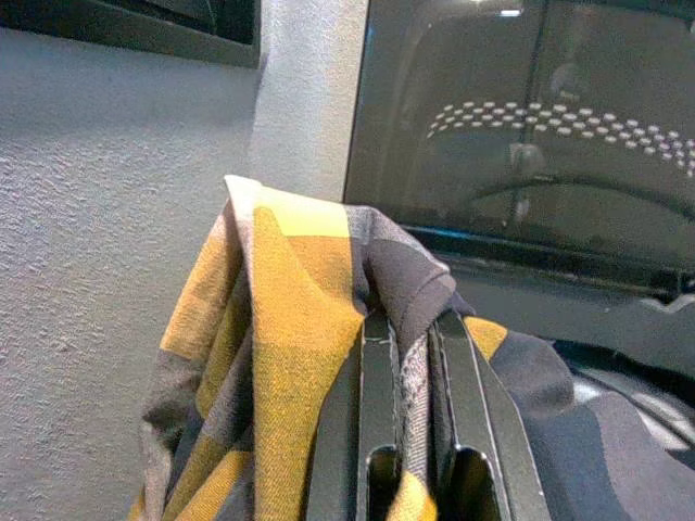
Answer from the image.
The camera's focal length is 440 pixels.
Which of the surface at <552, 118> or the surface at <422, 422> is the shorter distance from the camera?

surface at <422, 422>

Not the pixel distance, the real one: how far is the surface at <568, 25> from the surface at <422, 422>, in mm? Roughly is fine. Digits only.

449

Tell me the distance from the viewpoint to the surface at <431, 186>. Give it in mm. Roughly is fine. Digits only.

469

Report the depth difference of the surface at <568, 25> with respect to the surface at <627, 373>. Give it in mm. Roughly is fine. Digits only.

-89

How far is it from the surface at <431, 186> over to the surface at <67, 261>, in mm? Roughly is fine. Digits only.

334

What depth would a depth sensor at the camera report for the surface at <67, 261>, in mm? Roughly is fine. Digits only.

292

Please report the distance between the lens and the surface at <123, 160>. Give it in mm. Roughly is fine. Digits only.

336

